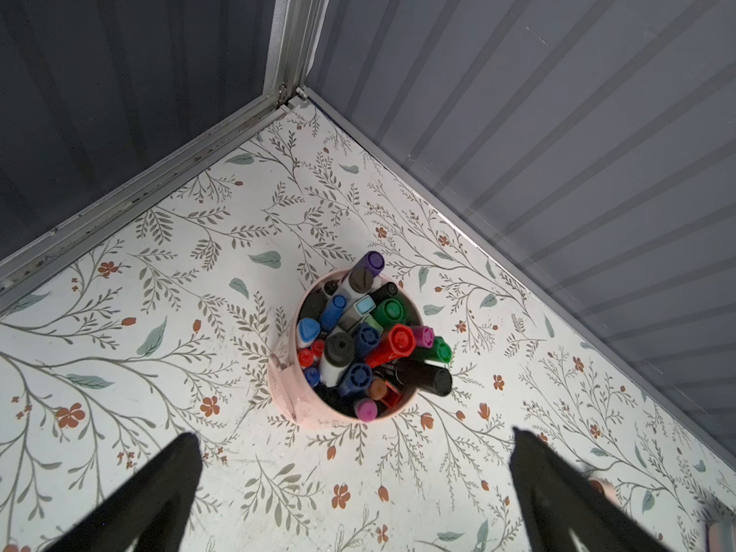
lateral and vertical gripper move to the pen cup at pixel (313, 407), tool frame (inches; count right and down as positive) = [-0.9, 2.8]
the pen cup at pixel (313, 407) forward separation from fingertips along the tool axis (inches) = 2.9
